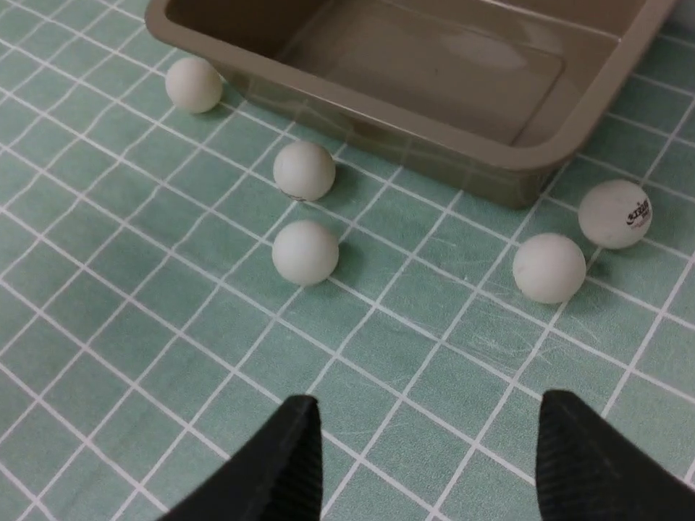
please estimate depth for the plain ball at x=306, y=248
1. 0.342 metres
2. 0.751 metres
1
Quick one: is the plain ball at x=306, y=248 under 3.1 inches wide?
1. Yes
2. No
1
